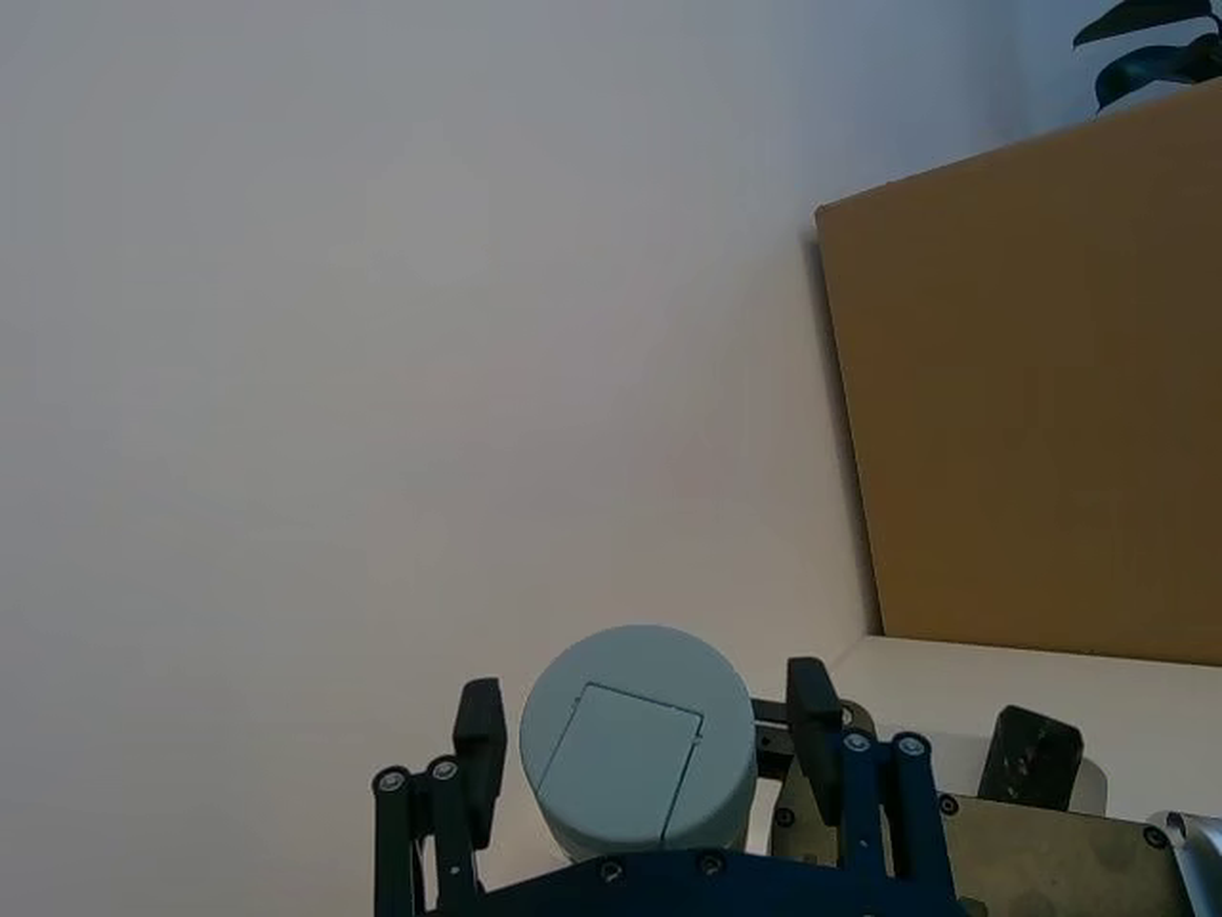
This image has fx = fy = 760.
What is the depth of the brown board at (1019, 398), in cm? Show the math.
True span ≈ 52.4 cm
Opposite edges: (1019, 144), (1019, 646)
Span in pixels = 646 − 144 = 502 px
Depth = focal length × true span / span in pixels = 760 × 52.4 / 502 = 79.3 cm
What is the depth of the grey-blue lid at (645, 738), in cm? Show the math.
True span ≈ 5.3 cm
Opposite edges: (520, 749), (752, 729)
Span in pixels = √((752 − 520)² + (749 − 729)²) = 233 px
Depth = focal length × true span / span in pixels = 760 × 5.3 / 233 = 17.3 cm
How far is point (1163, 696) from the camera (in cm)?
68.8
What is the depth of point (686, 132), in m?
0.71
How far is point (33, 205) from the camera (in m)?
0.34
